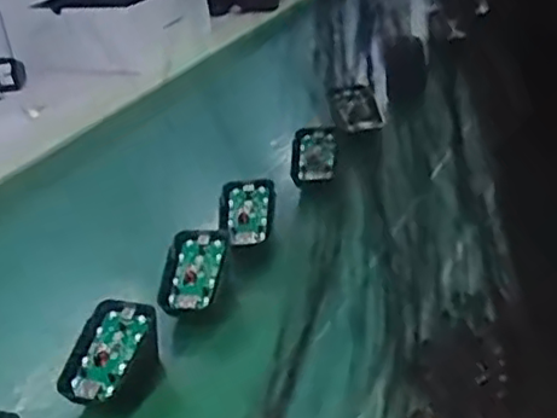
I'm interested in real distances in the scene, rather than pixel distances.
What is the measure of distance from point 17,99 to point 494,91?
577 mm

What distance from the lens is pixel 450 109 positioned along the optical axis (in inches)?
30.41

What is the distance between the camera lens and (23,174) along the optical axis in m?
0.736

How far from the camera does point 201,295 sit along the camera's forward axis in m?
0.503

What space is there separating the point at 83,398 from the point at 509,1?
64.0 centimetres

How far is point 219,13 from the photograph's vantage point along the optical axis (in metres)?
1.147

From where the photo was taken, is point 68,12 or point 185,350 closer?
point 185,350

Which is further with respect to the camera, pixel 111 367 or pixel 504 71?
pixel 504 71

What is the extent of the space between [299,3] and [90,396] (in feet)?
2.959

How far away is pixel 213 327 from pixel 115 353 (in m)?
0.079

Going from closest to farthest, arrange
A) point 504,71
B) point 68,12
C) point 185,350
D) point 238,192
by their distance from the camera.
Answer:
point 185,350, point 238,192, point 504,71, point 68,12

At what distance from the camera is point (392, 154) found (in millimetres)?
688

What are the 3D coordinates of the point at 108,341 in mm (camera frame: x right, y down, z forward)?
(-106, 82, 458)

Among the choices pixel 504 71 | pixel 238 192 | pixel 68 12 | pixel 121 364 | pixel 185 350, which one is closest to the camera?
pixel 121 364

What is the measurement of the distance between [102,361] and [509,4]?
61.1cm

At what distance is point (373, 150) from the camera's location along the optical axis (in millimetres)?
693

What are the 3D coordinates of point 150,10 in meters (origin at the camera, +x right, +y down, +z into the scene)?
(-0.158, -0.245, 0.912)

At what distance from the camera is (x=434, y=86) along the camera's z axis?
79.3 cm

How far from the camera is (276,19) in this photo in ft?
3.789

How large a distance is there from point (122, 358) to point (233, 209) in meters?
0.173

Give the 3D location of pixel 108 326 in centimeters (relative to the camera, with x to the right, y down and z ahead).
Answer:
(-10.7, 7.4, 46.6)

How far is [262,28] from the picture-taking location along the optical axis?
1128mm

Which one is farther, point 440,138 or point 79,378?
point 440,138
